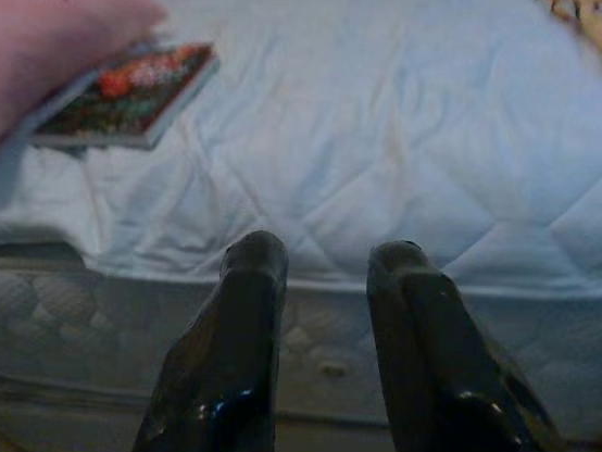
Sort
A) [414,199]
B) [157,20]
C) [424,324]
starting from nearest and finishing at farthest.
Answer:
[424,324], [414,199], [157,20]

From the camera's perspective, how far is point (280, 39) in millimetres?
653

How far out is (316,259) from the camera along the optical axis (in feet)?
1.200

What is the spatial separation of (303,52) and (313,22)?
141 millimetres

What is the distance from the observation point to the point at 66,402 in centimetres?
57.7

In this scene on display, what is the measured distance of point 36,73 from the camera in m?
0.518

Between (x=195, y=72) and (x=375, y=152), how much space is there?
0.288m

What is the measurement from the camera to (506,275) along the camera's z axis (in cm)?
34.7

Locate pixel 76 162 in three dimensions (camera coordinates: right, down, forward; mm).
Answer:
(-231, -65, 449)

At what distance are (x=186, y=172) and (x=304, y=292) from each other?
6.21 inches

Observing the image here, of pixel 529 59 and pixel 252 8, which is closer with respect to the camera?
pixel 529 59

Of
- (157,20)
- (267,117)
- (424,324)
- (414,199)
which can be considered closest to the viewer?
(424,324)

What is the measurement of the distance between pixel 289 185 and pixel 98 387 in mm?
368

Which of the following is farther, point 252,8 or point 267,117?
point 252,8

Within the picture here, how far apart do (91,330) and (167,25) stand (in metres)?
0.594

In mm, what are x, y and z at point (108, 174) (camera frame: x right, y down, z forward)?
(-188, -50, 428)

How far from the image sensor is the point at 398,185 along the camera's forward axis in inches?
14.55

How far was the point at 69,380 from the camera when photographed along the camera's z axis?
543 mm

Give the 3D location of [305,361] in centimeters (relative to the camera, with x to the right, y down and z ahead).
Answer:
(0.5, 13.3, 43.8)

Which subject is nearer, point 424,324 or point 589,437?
point 424,324

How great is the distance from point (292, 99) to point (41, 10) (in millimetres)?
345

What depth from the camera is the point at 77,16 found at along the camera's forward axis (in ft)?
1.887

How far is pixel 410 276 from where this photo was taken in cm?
7.8
